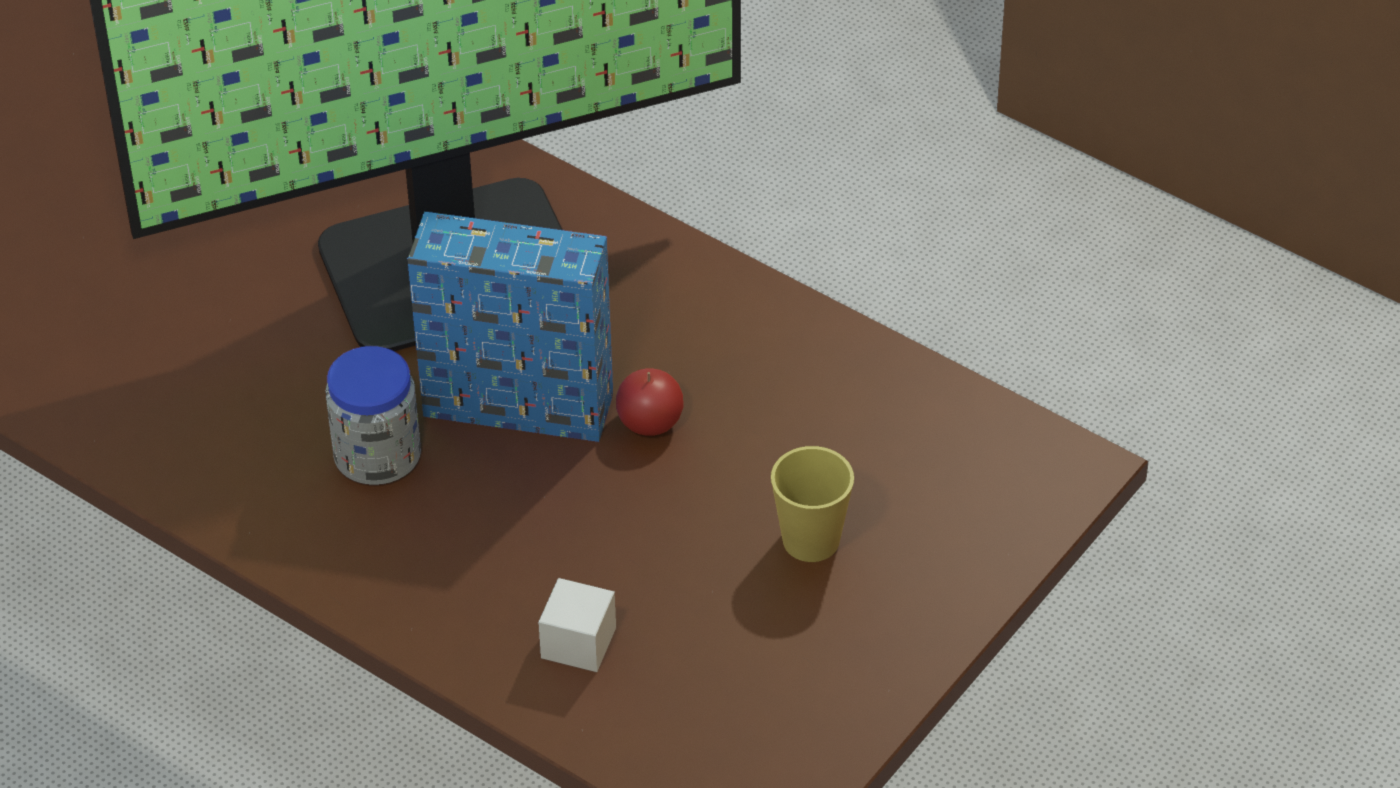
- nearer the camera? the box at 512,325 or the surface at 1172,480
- the box at 512,325
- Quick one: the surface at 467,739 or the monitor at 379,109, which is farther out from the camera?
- the surface at 467,739
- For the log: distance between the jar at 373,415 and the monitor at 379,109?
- roughly 0.28 meters
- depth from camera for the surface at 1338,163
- roughly 4.20 meters
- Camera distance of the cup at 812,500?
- roughly 3.13 meters
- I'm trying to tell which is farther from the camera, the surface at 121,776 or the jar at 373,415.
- the surface at 121,776
